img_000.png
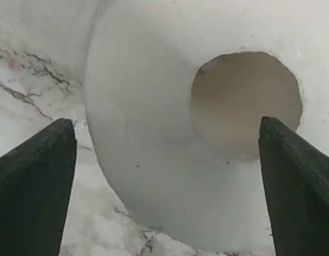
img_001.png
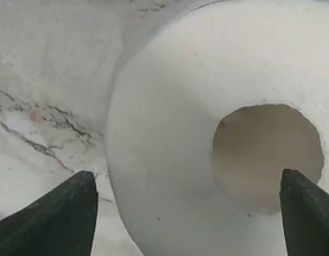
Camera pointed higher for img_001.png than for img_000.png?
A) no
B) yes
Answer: B
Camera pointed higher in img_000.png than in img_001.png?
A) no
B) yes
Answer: A
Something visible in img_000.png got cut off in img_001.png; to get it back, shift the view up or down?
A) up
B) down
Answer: B
